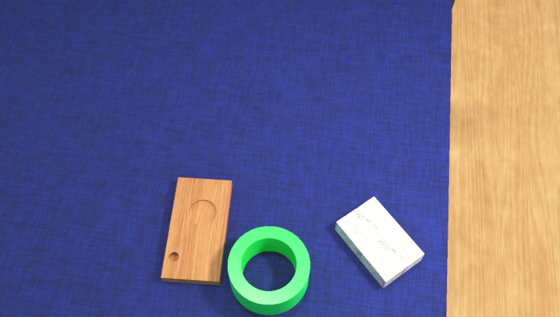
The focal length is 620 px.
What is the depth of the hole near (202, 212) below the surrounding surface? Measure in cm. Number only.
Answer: 0.3
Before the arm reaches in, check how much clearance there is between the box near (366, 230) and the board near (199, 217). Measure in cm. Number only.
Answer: 15.9
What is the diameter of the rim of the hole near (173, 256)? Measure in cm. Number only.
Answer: 1.4
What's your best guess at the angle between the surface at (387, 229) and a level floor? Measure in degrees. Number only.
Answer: 0
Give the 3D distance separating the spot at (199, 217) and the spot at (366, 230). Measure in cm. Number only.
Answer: 24.3
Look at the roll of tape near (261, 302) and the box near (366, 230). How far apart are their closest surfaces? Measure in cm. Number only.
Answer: 6.5
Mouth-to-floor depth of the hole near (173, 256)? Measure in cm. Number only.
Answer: 0.9
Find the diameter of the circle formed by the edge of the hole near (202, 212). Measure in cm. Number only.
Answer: 4.1
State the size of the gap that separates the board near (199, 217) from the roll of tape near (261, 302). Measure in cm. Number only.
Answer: 1.2
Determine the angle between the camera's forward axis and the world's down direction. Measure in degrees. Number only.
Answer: 30
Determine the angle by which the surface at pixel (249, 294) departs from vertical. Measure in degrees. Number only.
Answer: 89
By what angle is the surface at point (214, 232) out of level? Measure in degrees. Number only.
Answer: 0
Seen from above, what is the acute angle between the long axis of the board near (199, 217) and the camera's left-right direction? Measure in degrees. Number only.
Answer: 86
